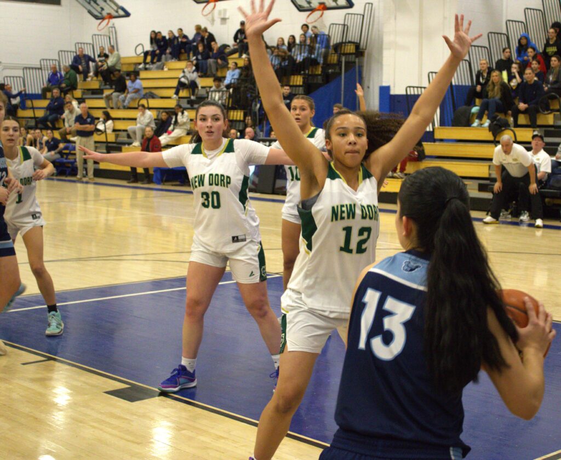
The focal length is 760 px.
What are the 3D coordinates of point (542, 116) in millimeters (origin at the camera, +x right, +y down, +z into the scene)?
(5441, -2359, 15820)

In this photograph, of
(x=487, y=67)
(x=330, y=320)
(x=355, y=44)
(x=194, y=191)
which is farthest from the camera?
(x=355, y=44)

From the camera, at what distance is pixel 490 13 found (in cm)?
1892

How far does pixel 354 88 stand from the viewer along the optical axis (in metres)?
20.9

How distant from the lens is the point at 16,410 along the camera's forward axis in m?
4.34

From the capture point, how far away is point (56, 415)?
427 centimetres

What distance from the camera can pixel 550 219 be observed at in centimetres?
1340

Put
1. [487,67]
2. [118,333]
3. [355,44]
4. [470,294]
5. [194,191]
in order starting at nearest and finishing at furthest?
[470,294] → [194,191] → [118,333] → [487,67] → [355,44]

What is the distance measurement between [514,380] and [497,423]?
8.53 feet

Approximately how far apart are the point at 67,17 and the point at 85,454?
28.4 metres

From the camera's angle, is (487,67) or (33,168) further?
(487,67)

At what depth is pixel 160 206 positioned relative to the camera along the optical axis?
14.9 meters

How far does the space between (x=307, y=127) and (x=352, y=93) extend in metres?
15.1

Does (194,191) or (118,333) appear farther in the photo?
(118,333)

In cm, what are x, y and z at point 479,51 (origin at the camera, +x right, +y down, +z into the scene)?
(497, -445, 1903)

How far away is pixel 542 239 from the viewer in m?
11.0

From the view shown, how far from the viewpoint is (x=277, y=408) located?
3.04 meters

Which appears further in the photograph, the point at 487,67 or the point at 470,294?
the point at 487,67

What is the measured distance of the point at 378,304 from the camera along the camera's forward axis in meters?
1.90

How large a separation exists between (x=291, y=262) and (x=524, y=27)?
614 inches

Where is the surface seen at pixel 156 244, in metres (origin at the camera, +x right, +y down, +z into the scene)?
(-1.70, 0.20, 10.46)

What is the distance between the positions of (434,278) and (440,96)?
68.1 inches

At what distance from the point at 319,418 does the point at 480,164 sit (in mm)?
11997
